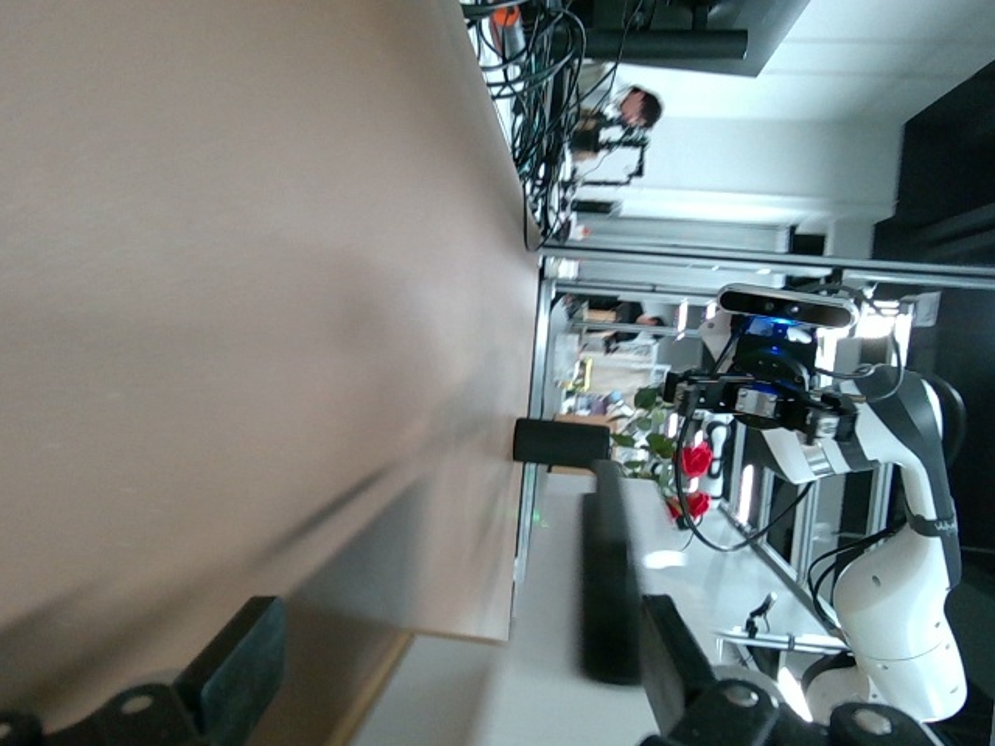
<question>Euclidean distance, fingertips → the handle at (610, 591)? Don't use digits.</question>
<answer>Fourteen centimetres.</answer>
